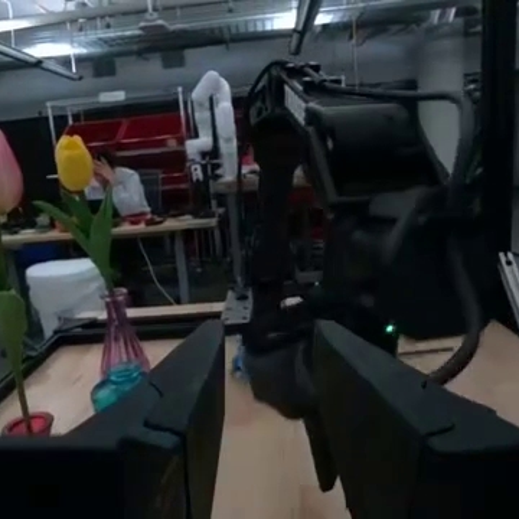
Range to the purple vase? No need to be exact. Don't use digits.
Fifty-seven centimetres.
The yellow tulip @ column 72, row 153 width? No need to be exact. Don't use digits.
Three centimetres.
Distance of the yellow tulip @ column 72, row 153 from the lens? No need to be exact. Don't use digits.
Forty-seven centimetres.
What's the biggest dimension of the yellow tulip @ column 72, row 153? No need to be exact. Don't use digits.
Six centimetres.
